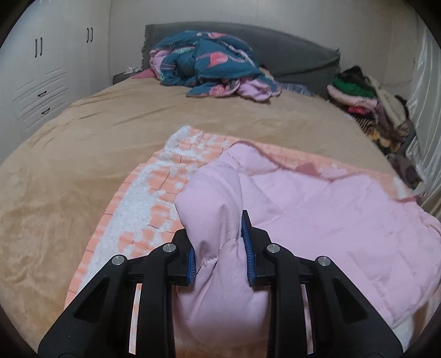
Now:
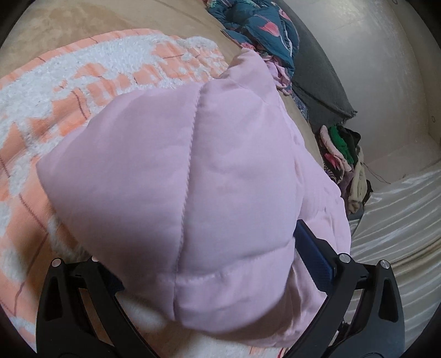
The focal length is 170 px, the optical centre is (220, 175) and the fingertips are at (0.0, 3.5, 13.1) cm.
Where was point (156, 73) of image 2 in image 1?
[163, 207]
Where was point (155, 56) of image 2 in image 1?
[153, 194]
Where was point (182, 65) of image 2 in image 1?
[176, 181]
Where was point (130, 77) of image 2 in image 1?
[150, 227]
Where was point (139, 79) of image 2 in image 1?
[156, 224]
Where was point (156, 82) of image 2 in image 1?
[167, 215]
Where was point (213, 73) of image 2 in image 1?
[200, 164]
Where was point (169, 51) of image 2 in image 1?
[159, 178]
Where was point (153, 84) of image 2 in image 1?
[167, 220]
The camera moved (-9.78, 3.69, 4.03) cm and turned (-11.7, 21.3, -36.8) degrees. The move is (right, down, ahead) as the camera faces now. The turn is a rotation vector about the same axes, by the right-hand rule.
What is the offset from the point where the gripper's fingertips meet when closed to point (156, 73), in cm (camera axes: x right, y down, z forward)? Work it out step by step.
Match in image 1: (163, 207)
Lens distortion: too large to triangulate
Depth by eye ≈ 17.0 cm
Right of the camera ≈ -7.8 cm
Down from the camera ≈ -12.6 cm
From the fingertips = (right, down, depth) - fingertips = (-7.8, -12.6, 17.0) - (0.0, 3.5, 13.1) = (-7.8, -16.1, 3.9) cm
Between the fingers? no
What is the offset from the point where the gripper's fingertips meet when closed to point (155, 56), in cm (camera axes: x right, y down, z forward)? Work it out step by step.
Match in image 1: (153, 194)
Lens distortion: too large to triangulate
Depth by eye ≈ 17.5 cm
Right of the camera ≈ -8.8 cm
Down from the camera ≈ -16.0 cm
From the fingertips = (right, down, depth) - fingertips = (-8.8, -16.0, 17.5) - (0.0, 3.5, 13.1) = (-8.8, -19.5, 4.4) cm
Between the fingers? no
